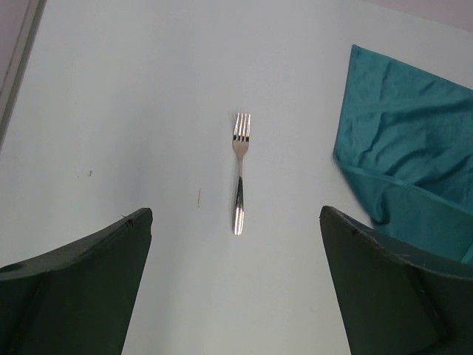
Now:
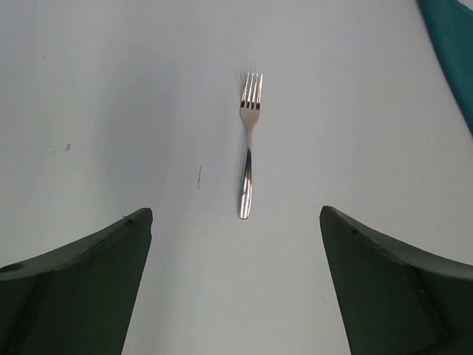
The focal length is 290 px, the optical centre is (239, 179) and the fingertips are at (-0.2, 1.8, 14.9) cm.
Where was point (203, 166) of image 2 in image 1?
[202, 189]
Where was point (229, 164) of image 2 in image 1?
[224, 187]
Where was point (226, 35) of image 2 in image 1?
[220, 84]
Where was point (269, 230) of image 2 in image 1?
[260, 245]
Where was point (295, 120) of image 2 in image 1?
[279, 151]
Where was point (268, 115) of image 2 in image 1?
[256, 146]
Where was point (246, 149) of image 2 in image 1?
[238, 175]
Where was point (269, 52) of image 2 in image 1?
[255, 97]
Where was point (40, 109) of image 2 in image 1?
[68, 143]
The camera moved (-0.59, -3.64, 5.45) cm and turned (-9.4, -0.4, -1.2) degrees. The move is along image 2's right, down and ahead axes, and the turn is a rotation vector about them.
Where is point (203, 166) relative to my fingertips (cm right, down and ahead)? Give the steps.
Match in image 1: (202, 189)
Lens distortion: small
Without the rotation = (202, 189) rotated by (9.4, 0.4, 1.2) degrees = (204, 140)
Parallax in y = 140 - 166 = -26 px
Pixels from centre = 140 - 179 = -39 px
Depth = (focal length · move down - pixels from centre · move ahead) / parallax = (290 · (-3.64) - (-39) · 5.45) / (-26) = (-1055.6 - (-212.55)) / (-26) = -843.05 / (-26) = 32.4 cm
Right of the camera = (x - centre x) · depth / focal length = (203 - 239) · 32.4 / 290 = -4.0 cm
Down from the camera = (y - centre y) · depth / focal length = (166 - 179) · 32.4 / 290 = -1.5 cm
Offset = (right, down, depth) - fingertips = (-4.0, -1.5, 32.4) - (-0.2, 1.8, 14.9) = (-3.8, -3.3, 17.5) cm
Between the fingers? no
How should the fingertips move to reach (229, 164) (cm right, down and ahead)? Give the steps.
Match in image 1: (224, 187)
Lens distortion: small
Without the rotation = (224, 187) rotated by (9.4, 0.4, 1.2) degrees = (226, 139)
Parallax in y = 139 - 164 = -25 px
Pixels from centre = 139 - 179 = -40 px
Depth = (focal length · move down - pixels from centre · move ahead) / parallax = (290 · (-3.64) - (-40) · 5.45) / (-25) = (-1055.6 - (-218)) / (-25) = -837.6 / (-25) = 33.5 cm
Right of the camera = (x - centre x) · depth / focal length = (229 - 239) · 33.5 / 290 = -1.2 cm
Down from the camera = (y - centre y) · depth / focal length = (164 - 179) · 33.5 / 290 = -1.7 cm
Offset = (right, down, depth) - fingertips = (-1.2, -1.7, 33.5) - (-0.2, 1.8, 14.9) = (-1.0, -3.5, 18.6) cm
Between the fingers? no
